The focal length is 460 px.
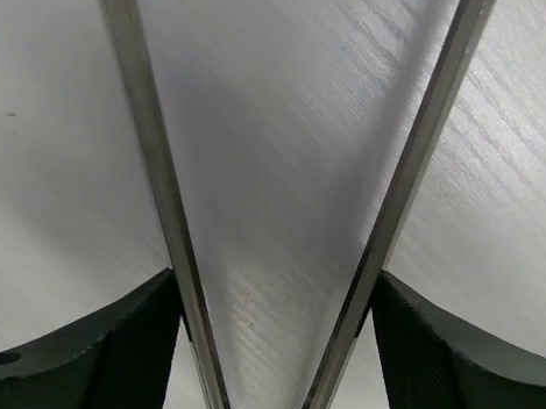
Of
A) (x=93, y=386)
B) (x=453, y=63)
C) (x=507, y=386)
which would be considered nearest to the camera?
(x=507, y=386)

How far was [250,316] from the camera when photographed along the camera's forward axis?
0.155 meters

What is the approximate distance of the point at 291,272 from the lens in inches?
5.88

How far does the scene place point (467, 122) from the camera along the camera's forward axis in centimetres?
13.3

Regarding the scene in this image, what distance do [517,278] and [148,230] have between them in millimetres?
122

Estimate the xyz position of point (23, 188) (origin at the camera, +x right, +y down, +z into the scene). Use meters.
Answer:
(-0.078, -0.005, 0.145)

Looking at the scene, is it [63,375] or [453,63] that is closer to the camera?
[63,375]

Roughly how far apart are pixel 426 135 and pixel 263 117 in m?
0.048

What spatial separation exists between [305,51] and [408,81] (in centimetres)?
3.0

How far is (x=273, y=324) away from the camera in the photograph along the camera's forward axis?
0.156m

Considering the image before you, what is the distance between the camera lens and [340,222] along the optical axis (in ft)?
0.470

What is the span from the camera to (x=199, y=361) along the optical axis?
0.160 metres

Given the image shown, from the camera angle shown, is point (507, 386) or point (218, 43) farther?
point (218, 43)

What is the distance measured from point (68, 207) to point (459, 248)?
0.126 meters

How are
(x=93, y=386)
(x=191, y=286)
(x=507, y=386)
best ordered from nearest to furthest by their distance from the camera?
(x=507, y=386)
(x=93, y=386)
(x=191, y=286)

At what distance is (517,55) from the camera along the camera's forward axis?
12.6cm

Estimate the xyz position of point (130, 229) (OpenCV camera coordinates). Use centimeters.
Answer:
(-4.6, 0.8, 14.7)

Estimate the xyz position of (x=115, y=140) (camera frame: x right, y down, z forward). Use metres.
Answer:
(-0.047, -0.019, 0.139)

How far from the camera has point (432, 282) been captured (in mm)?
149

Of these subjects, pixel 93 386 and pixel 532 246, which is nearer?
pixel 93 386

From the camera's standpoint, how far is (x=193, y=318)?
0.508ft

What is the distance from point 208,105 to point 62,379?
0.087 metres
